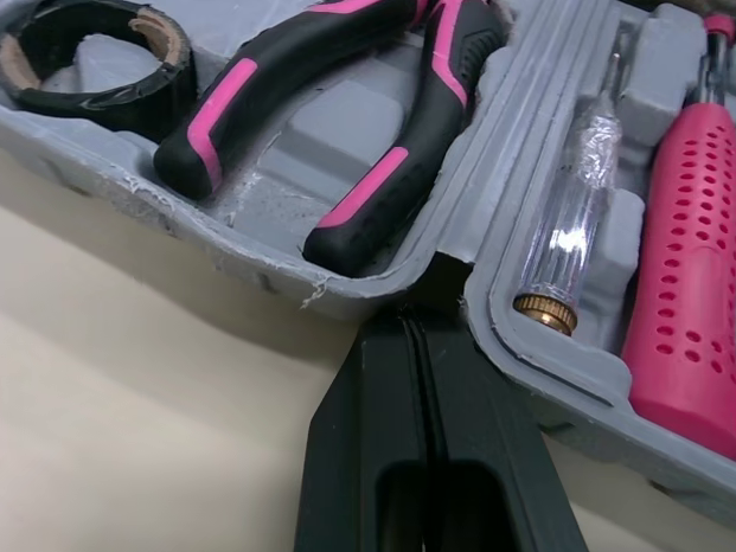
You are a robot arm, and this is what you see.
What's the depth of point <580, 33> in this frame? Give it in m. Digits only.
Answer: 0.141
What's the difference between how far point <434, 52> is and how far point <363, 267> is from the camera? Give it in m. Digits only.
Answer: 0.024
What's the camera's distance to point <686, 188>? Give it in m. Digits only.
Answer: 0.113
